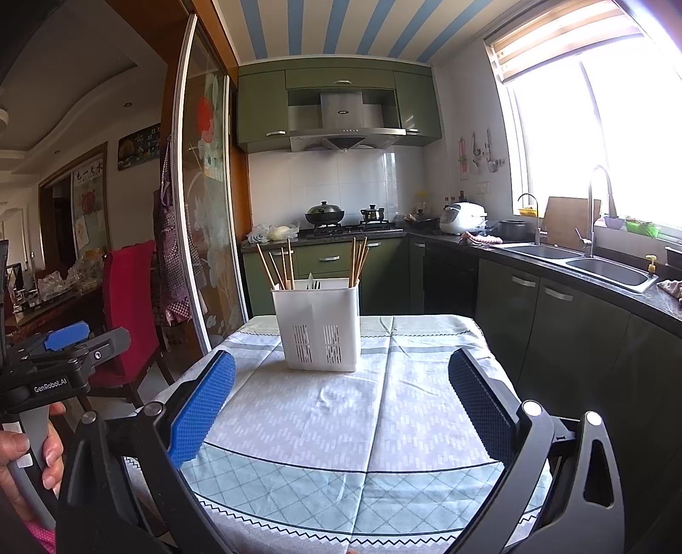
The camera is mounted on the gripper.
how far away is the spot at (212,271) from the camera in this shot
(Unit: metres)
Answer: 1.30 metres
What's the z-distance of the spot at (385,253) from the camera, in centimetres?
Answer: 201 centimetres
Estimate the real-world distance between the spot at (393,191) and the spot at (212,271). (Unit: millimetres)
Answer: 1868 millimetres
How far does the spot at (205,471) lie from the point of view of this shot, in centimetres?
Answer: 23 centimetres
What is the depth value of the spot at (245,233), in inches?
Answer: 83 inches
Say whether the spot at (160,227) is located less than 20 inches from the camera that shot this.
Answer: No
